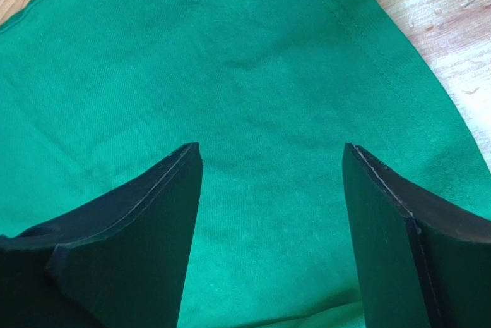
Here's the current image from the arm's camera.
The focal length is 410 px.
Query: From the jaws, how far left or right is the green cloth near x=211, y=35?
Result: Left: 0.033 m
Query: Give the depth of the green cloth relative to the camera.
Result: Around 0.222 m
